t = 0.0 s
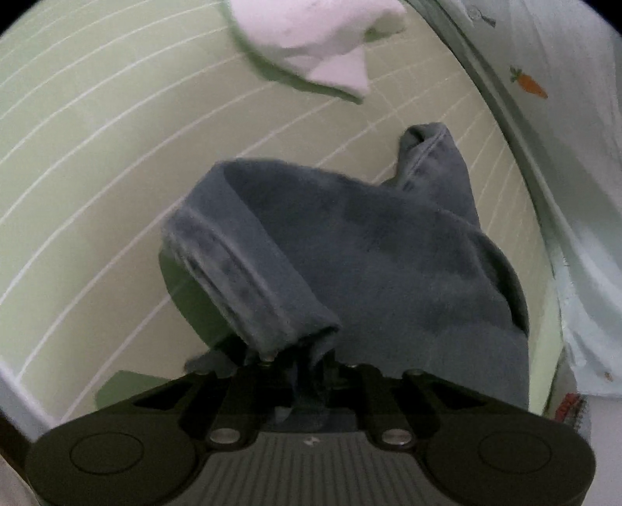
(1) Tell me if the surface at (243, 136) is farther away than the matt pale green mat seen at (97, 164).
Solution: yes
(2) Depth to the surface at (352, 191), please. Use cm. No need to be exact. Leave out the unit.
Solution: 16
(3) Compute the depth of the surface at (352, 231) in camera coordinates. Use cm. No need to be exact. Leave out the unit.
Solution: 16
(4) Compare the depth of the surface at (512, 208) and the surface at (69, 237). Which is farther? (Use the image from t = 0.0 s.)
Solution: surface at (512, 208)
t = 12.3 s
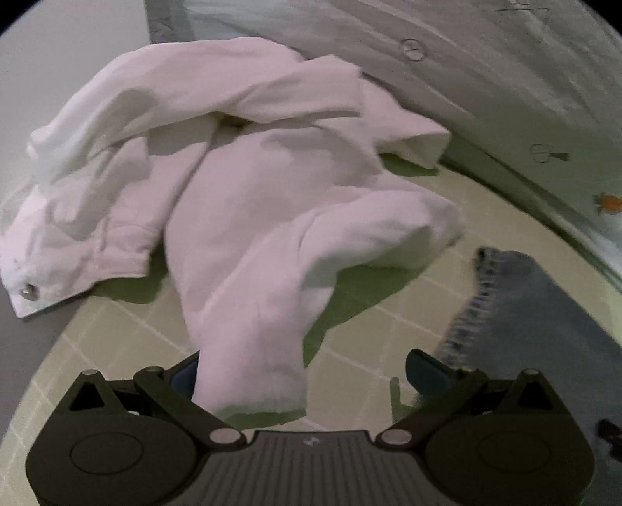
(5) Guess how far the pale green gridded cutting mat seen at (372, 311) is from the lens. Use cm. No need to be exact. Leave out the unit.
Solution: 20
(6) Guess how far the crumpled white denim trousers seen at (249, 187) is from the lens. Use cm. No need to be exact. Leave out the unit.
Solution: 18
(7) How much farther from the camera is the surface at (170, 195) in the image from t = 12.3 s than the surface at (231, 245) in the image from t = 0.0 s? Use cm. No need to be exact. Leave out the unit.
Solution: 7
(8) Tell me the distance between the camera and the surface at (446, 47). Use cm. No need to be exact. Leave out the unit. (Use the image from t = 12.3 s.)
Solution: 22
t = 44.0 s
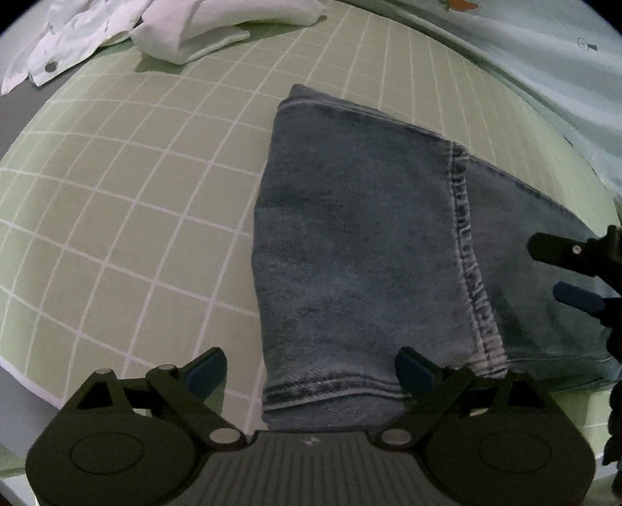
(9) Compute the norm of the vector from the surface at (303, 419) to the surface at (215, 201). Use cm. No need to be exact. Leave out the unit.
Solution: 14
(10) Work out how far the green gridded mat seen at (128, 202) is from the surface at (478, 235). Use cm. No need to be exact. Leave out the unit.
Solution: 26
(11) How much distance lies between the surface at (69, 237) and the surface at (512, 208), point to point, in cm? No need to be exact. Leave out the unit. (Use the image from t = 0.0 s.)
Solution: 52
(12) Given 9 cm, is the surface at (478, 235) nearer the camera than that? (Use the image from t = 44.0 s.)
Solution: no
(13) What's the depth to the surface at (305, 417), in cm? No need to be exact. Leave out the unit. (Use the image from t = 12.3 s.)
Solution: 16
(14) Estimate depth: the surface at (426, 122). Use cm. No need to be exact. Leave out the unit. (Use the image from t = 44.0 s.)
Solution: 26
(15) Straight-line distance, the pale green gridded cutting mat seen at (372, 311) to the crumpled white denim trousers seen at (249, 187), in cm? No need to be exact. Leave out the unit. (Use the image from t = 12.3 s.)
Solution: 12
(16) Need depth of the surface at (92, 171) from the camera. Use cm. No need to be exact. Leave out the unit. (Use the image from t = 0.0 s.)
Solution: 12
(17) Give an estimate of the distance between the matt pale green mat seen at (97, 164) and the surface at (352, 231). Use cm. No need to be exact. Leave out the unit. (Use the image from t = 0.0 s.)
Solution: 15
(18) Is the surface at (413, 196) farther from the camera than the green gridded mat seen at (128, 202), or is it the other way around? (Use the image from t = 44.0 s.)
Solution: surface at (413, 196)
